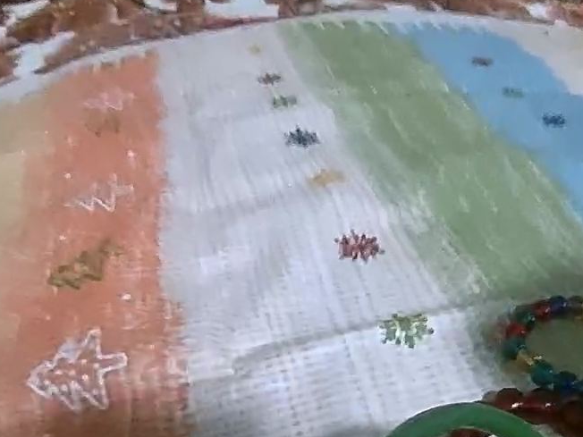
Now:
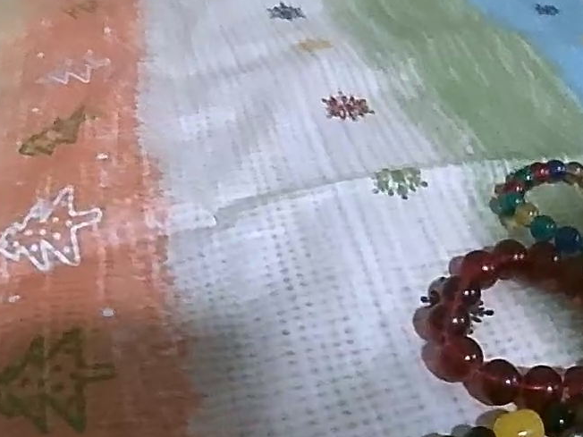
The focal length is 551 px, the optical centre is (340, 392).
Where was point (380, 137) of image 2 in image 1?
[390, 278]
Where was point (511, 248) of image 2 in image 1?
[511, 396]
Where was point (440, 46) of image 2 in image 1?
[449, 173]
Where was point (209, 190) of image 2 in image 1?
[227, 338]
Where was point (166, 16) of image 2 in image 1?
[187, 140]
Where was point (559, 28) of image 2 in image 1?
[566, 141]
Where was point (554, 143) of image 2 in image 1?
[558, 274]
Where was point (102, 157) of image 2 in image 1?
[126, 298]
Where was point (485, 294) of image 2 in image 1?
out of view
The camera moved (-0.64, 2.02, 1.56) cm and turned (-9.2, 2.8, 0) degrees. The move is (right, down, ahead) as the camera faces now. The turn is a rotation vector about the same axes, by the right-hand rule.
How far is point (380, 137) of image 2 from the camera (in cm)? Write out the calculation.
Same point in image 1: (390, 278)
Lens distortion: too large to triangulate
Depth: about 21.5 cm
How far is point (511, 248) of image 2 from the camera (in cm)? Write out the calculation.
Same point in image 1: (511, 396)
Lens distortion: too large to triangulate
Depth: about 18.1 cm
